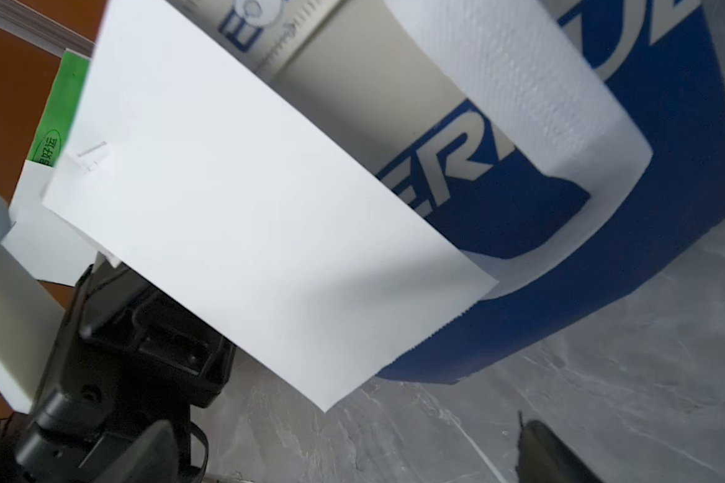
[request] Where is the white takeout receipt at (x=255, y=204) left-right relative to the gripper fingers, and how far?
[reply] left: 3.1 cm
[request] Distance the end effector must still advance to come level with the white takeout receipt at (x=255, y=204)?
[reply] about 5.9 cm
[request] What's the image-vertical offset of the white takeout receipt at (x=255, y=204) from the gripper's line in the wrist camera?
[reply] up: 2.8 cm
